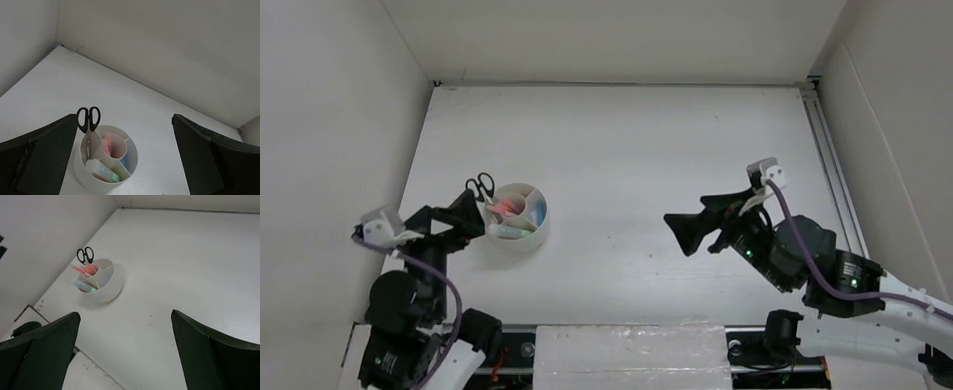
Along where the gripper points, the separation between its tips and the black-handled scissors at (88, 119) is twelve centimetres.
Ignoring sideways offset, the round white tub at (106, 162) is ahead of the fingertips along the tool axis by three centimetres.
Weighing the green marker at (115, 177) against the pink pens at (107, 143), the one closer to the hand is the pink pens.
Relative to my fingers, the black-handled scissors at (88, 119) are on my left.
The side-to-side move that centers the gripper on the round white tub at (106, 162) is five centimetres to the left.
